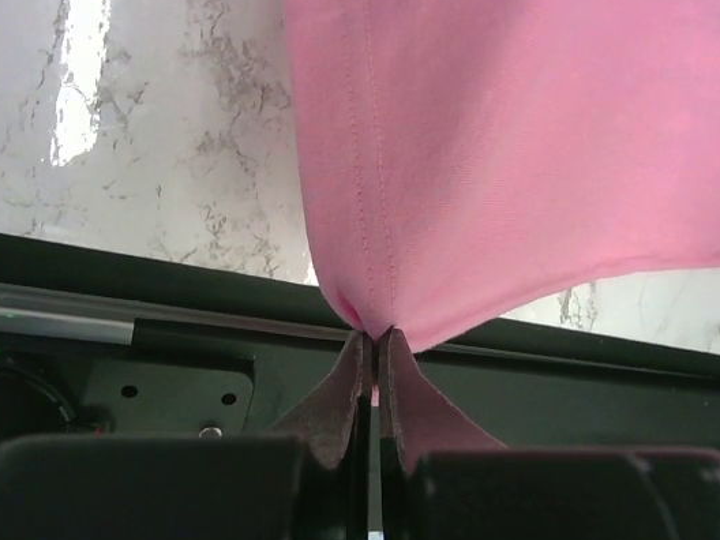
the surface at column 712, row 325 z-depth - 0.317 metres
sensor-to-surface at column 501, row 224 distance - 0.223 metres
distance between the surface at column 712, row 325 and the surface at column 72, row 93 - 0.353 metres
